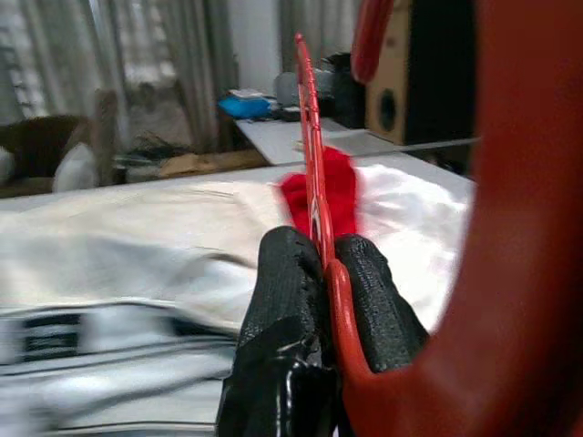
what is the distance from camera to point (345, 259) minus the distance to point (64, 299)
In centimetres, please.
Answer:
-15 centimeters.
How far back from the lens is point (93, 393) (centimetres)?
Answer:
19 centimeters.
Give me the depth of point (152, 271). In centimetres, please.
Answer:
23 centimeters.
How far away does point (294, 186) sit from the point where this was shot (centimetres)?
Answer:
41 centimeters.
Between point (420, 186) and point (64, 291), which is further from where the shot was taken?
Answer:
Point (420, 186).
